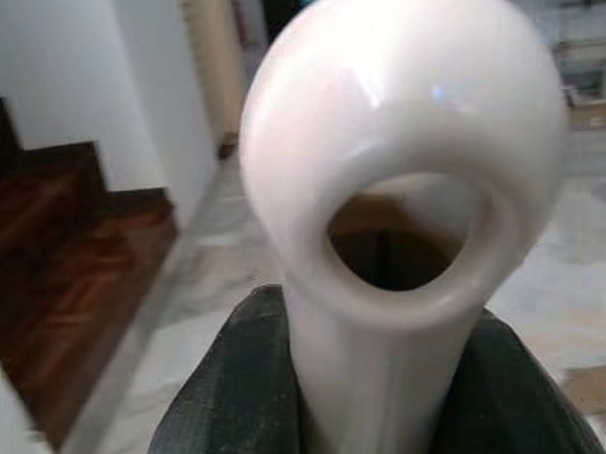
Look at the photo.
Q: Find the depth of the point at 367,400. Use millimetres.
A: about 65 mm
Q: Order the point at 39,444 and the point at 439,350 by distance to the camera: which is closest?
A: the point at 439,350
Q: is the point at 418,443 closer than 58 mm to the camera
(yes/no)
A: no
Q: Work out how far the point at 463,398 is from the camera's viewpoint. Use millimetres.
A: about 72 mm
